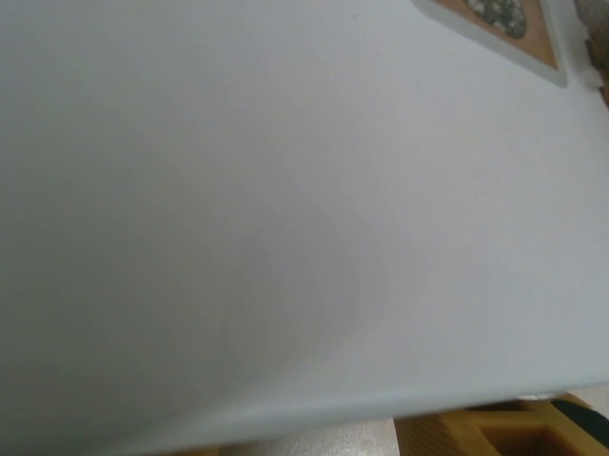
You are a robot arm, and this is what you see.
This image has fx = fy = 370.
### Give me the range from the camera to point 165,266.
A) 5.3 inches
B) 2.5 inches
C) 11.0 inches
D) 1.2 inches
D

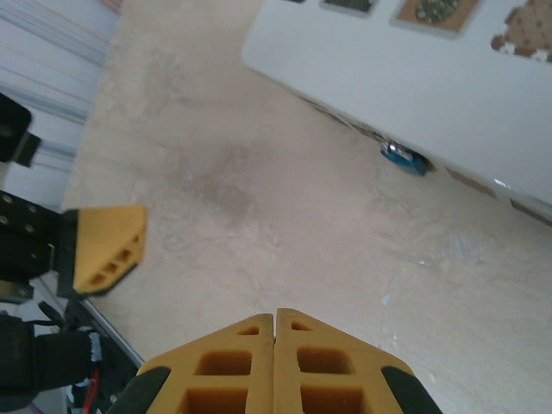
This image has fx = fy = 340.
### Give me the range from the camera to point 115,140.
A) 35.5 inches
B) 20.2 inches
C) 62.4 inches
B

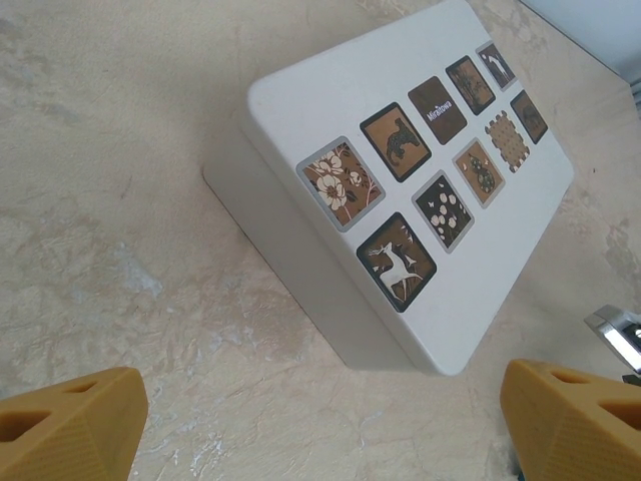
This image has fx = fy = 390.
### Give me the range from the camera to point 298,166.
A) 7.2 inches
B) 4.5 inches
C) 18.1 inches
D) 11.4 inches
A

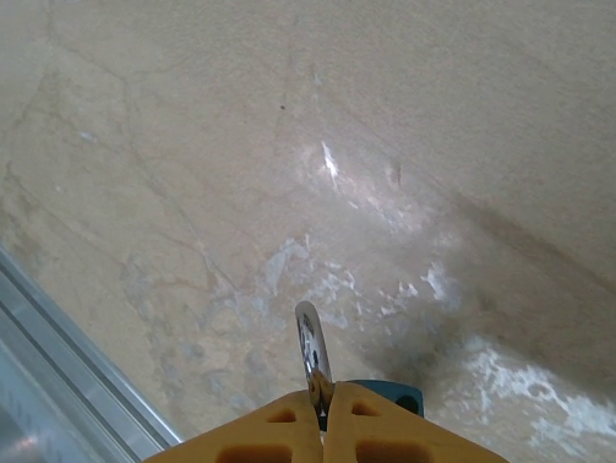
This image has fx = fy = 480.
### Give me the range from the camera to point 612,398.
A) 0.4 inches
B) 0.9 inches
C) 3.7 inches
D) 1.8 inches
C

